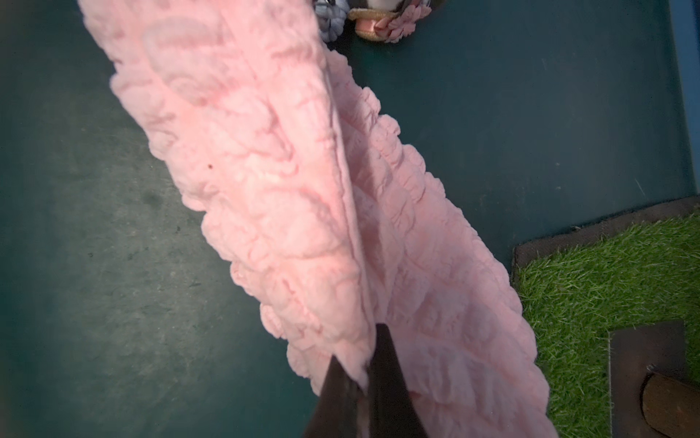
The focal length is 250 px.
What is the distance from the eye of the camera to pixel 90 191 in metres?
0.151

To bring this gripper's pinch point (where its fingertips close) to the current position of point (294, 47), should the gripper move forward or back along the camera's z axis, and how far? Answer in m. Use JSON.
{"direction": "back", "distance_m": 0.023}

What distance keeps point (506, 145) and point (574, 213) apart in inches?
4.36

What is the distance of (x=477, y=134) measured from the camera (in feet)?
0.766

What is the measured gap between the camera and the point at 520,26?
25.5 centimetres

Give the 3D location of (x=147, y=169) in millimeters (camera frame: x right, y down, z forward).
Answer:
(-131, -24, 159)

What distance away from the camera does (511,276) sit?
0.778 feet

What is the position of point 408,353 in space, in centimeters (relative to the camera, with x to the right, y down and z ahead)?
(3.0, 6.9, 12.5)

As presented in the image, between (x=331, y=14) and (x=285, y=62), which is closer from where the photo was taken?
(x=285, y=62)

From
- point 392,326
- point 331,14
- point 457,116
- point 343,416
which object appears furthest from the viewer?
point 457,116

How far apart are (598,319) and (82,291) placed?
0.437 m

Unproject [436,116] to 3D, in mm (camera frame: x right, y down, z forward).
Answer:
(78, -78, 222)

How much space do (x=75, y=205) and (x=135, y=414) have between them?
12.6cm

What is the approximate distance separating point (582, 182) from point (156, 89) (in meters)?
0.375

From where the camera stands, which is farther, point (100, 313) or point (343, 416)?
point (100, 313)

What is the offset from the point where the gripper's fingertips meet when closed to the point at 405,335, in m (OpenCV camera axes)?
(0.030, 0.014, 0.039)

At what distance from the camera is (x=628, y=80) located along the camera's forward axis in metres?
0.302

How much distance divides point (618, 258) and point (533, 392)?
0.802ft

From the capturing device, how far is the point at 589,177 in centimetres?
27.5

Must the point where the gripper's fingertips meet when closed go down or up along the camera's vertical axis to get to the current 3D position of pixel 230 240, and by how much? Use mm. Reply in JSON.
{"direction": "up", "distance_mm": 40}

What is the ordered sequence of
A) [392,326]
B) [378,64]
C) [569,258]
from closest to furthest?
[392,326] → [378,64] → [569,258]

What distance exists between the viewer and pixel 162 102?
0.269ft

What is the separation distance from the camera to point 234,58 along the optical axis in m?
0.075

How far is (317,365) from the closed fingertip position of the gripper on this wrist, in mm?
14

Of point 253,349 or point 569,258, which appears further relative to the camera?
point 569,258

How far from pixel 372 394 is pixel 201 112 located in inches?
3.75

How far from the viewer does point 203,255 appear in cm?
16.7
